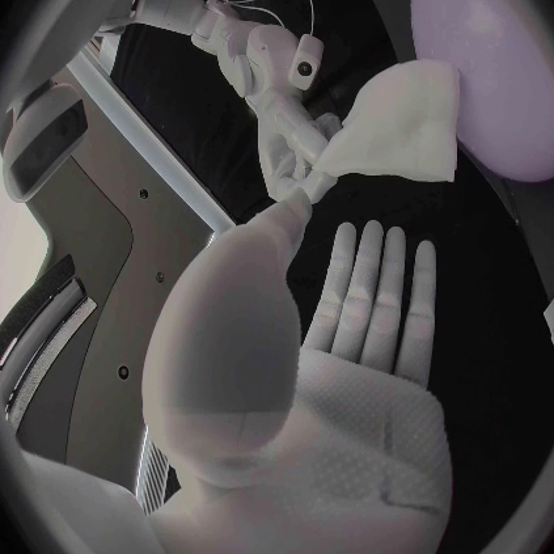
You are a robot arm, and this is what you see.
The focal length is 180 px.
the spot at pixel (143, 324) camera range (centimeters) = 93.4
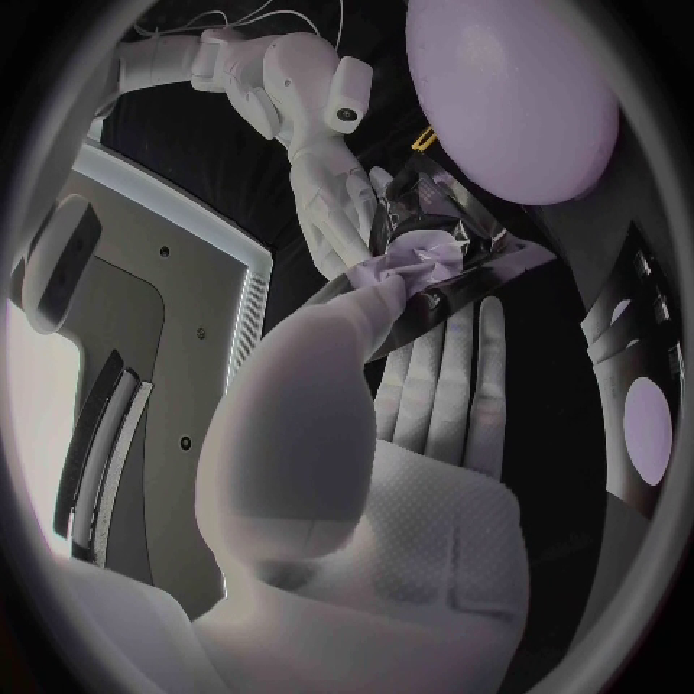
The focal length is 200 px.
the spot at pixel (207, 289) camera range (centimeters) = 112.7
